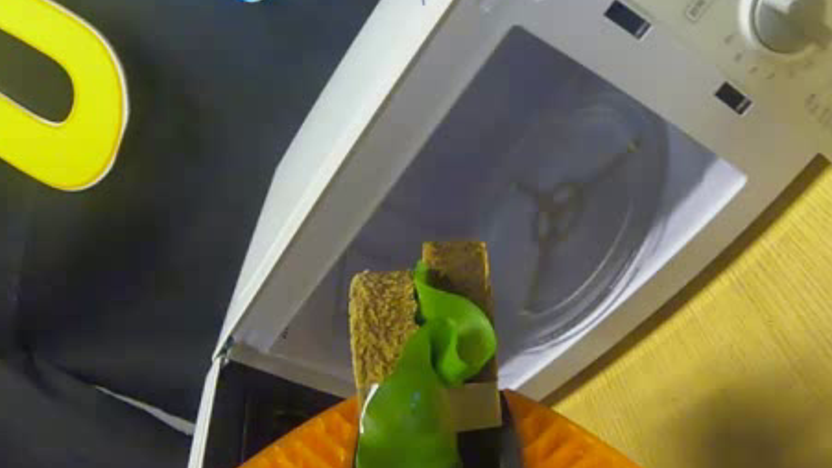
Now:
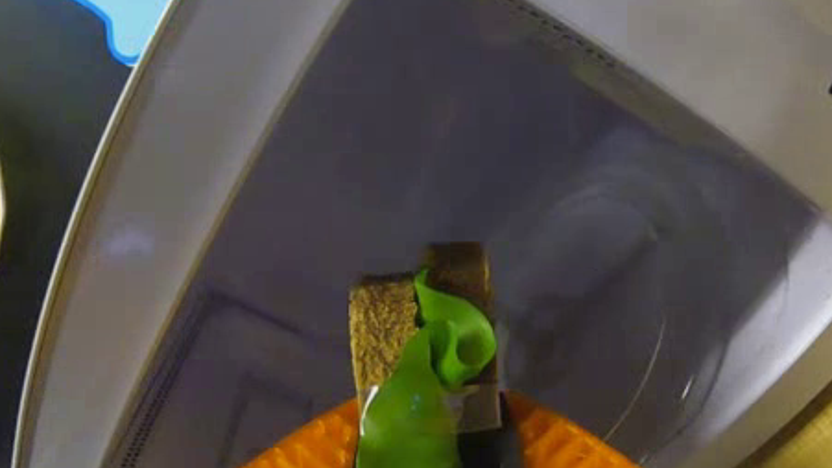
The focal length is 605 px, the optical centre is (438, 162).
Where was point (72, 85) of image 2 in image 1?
[196, 15]
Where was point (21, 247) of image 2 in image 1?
[137, 145]
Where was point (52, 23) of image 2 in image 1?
out of view
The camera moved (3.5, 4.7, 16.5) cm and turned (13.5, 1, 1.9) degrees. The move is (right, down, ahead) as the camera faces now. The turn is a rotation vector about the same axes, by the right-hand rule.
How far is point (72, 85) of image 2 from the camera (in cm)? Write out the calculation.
In image 1: (196, 15)
Lens distortion: too large to triangulate
Depth ≈ 42.6 cm
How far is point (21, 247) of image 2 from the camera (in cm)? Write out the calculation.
In image 1: (137, 145)
Lens distortion: too large to triangulate
Depth ≈ 46.3 cm
